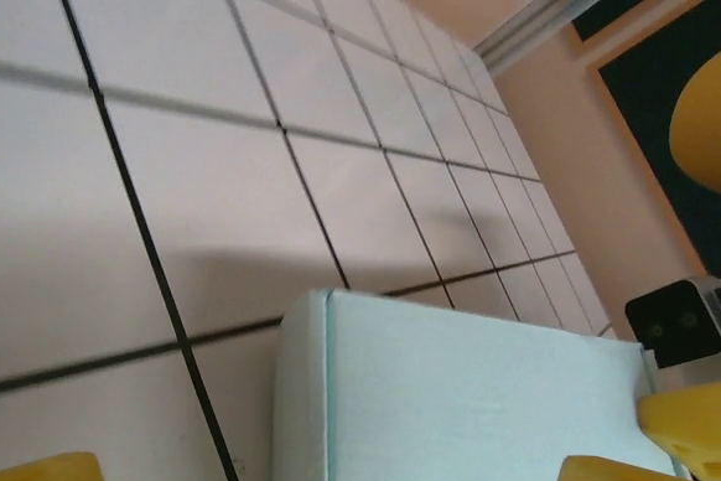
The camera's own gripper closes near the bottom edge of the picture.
Relative to the jaws, the side-to-side position of the paper box at (473,446) is 4.8 centimeters right.
Moving straight along its axis, the tool tip reaches the level of the paper box at (473,446) after 5.4 centimeters.
